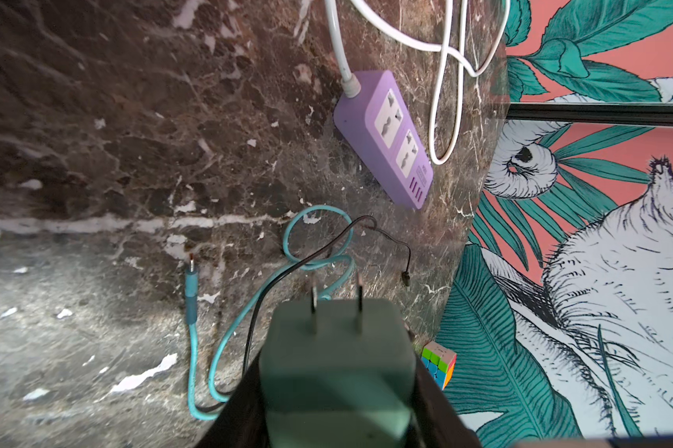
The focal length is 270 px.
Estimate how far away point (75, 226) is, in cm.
11.1
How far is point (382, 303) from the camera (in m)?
0.08
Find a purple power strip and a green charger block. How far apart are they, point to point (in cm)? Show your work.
Purple power strip: at (370, 116), depth ≈ 19.9 cm
Green charger block: at (336, 374), depth ≈ 6.5 cm
Difference across the image ≈ 10.5 cm
Depth difference = 19.9 - 6.5 = 13.4 cm
Distance = sqrt(difference across the image^2 + depth difference^2) = sqrt(10.5^2 + 13.4^2) = 17.0 cm
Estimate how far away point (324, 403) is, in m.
0.07
